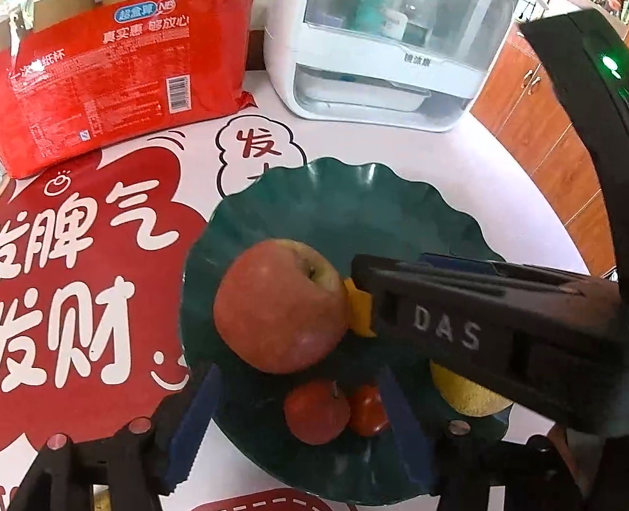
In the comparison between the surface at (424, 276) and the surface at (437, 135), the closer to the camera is the surface at (424, 276).
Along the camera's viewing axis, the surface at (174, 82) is 23 cm out.
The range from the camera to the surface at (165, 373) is 15 cm.
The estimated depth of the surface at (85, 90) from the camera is 18 cm.
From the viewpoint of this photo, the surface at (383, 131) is 34 cm away.
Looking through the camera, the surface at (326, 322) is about 13 cm away.
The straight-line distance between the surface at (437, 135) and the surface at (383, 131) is 9 cm.
